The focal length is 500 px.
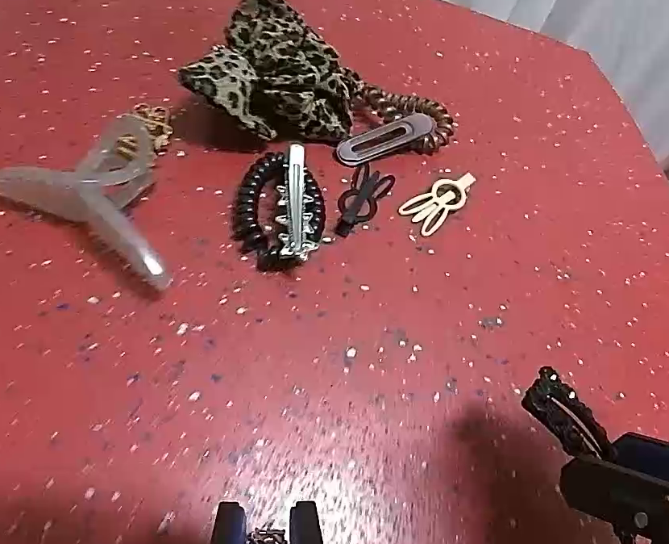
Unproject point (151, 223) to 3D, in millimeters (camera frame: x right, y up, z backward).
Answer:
(-81, 24, -215)

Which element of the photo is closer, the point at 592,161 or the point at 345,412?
the point at 345,412

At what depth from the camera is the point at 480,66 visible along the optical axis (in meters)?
0.38

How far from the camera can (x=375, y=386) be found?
0.20 meters

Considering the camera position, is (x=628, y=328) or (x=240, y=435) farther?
(x=628, y=328)

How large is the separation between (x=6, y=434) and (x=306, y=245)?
0.14 metres

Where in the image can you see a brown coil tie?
(405,104)

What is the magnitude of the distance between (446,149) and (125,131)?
184 millimetres

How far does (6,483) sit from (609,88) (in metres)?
0.60

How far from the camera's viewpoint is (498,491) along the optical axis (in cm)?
18.9

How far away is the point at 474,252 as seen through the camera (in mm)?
255

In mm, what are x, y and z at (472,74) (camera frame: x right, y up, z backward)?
(110, 159, -363)

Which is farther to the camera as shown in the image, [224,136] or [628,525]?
[224,136]

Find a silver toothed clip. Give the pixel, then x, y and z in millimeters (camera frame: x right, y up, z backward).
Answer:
(297,202), at (-16, 31, -218)

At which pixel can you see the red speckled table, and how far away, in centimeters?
(184, 361), 18.4 centimeters

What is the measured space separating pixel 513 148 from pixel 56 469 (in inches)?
12.62

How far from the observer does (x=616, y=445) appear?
6.82 inches

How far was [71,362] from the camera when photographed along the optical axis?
0.17 meters

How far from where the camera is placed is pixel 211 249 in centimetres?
21.4

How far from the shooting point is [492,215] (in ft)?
0.90
